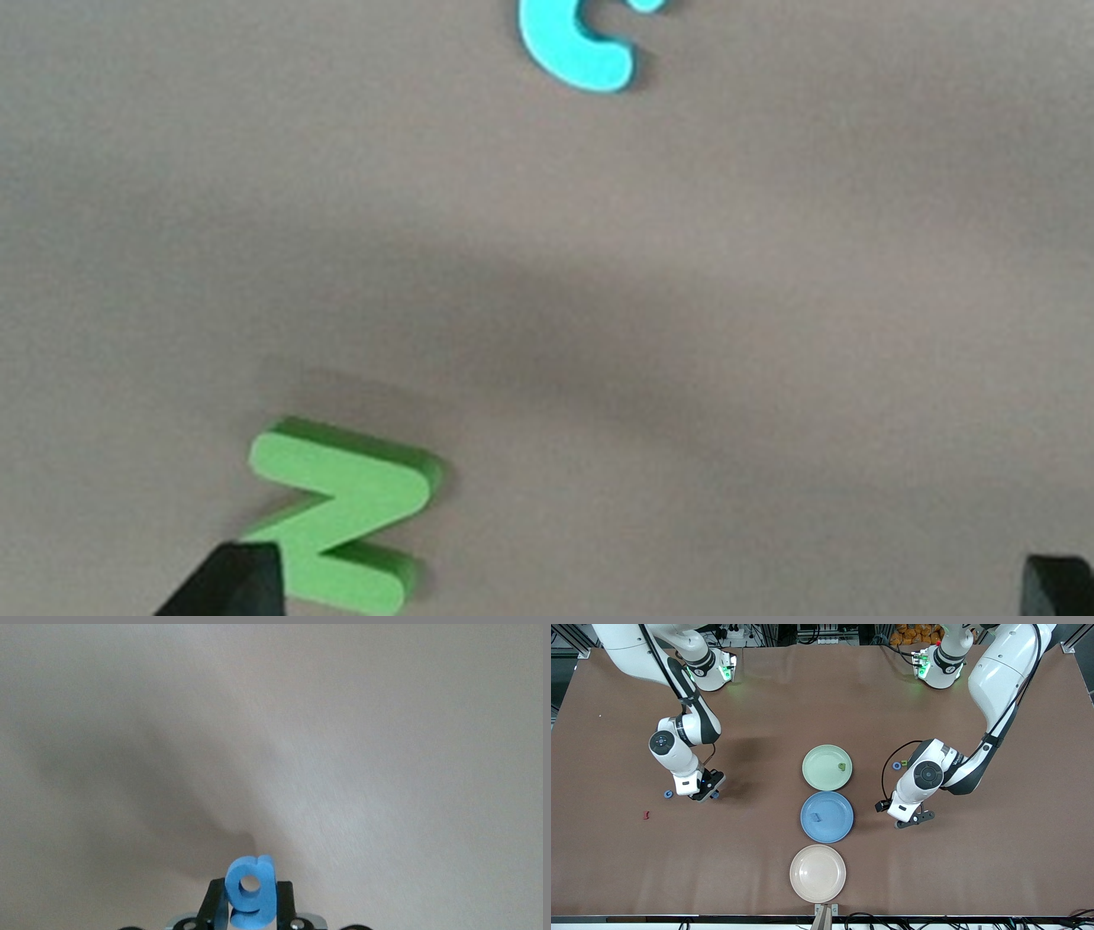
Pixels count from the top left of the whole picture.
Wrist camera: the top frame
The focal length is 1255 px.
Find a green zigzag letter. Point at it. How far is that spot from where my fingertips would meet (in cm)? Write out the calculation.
Where the fingertips would meet: pixel (654, 611), depth: about 16.4 cm
Green zigzag letter: pixel (347, 514), depth: about 21.8 cm
Ahead = object depth - fingertip depth = 21.8 - 16.4 = 5.4 cm
Right of the fingertips: about -5.7 cm
Down from the fingertips: about 0.3 cm
Straight-line distance = sqrt(ahead^2 + right^2 + down^2) = sqrt(5.4^2 + (-5.7)^2 + 0.3^2) = 7.9 cm
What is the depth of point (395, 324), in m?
0.220
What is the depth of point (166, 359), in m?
0.221
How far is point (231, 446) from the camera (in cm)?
22.4
